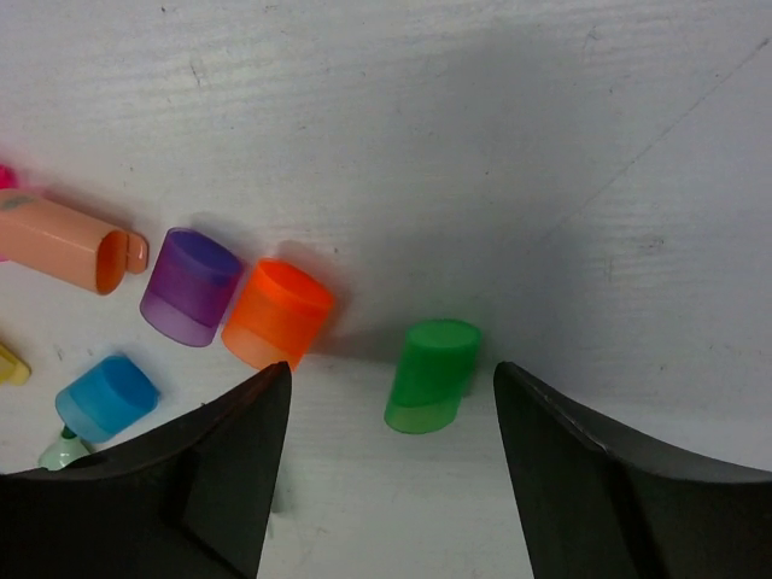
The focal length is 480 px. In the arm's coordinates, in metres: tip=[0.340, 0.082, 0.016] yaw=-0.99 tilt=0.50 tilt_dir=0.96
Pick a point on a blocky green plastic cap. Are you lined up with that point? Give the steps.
Blocky green plastic cap: at (436, 370)
Where the gripper would land: (394, 346)
Gap right in the picture ≈ 0.015 m
Gap up in the picture ≈ -0.003 m
Picture right, in the arm's axes = (cos(yaw), sin(yaw)) = (cos(-0.99), sin(-0.99)) = (0.549, -0.836)
Picture up, in the arm's axes = (-sin(yaw), cos(yaw)) = (0.836, 0.549)
Move = gap right * picture right + gap up * picture up = 0.015 * (0.549, -0.836) + (-0.003) * (0.836, 0.549) = (0.006, -0.014) m
Goal = tip + move = (0.340, 0.082) + (0.006, -0.014) = (0.346, 0.068) m
Distance to move = sqrt(0.006^2 + (-0.014)^2) = 0.015 m
Lined up (within 0.02 m)? 0.015 < 0.02, so yes
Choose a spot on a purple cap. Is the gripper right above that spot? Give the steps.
Purple cap: at (197, 274)
Where the gripper would land: (394, 346)
Gap right in the picture ≈ -0.057 m
Gap up in the picture ≈ 0.026 m
Picture right, in the arm's axes = (cos(yaw), sin(yaw)) = (cos(-0.99), sin(-0.99)) = (0.549, -0.836)
Picture up, in the arm's axes = (-sin(yaw), cos(yaw)) = (0.836, 0.549)
Move = gap right * picture right + gap up * picture up = -0.057 * (0.549, -0.836) + 0.026 * (0.836, 0.549) = (-0.010, 0.062) m
Goal = tip + move = (0.340, 0.082) + (-0.010, 0.062) = (0.330, 0.144) m
Distance to move = sqrt((-0.010)^2 + 0.062^2) = 0.063 m
Lined up (within 0.02 m)? 0.063 >= 0.02, so no
